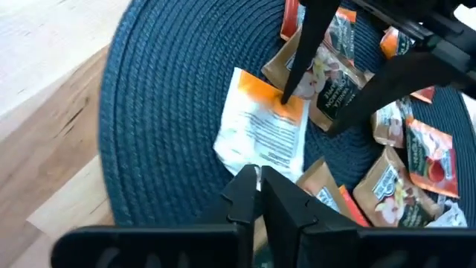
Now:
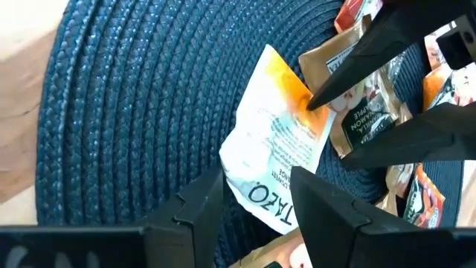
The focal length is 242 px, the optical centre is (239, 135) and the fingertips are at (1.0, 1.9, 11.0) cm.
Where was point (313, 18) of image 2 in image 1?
[263, 38]
